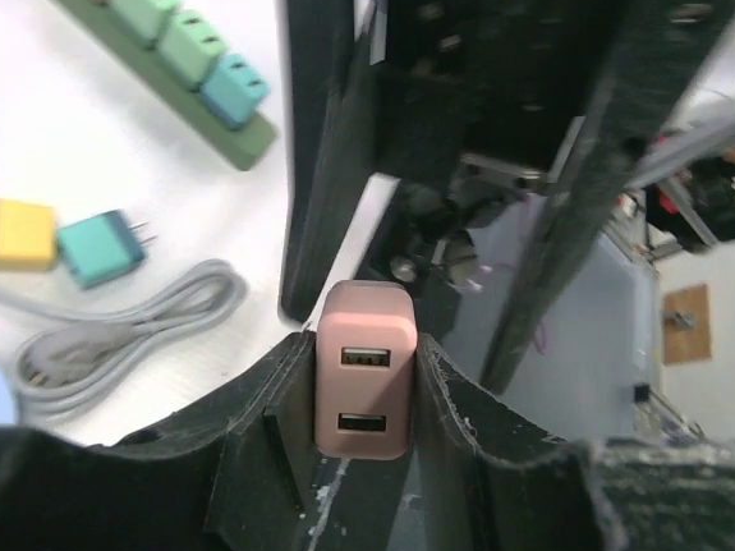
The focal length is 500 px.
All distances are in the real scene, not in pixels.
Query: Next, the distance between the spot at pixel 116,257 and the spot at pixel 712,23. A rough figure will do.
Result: 34 cm or so.
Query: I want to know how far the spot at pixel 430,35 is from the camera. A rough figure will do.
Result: That's 15 cm.
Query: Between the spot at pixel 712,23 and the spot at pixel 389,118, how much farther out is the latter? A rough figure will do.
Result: Looks like 7 cm.
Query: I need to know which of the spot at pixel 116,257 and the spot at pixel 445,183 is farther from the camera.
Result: The spot at pixel 116,257 is more distant.
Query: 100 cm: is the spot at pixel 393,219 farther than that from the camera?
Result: No.
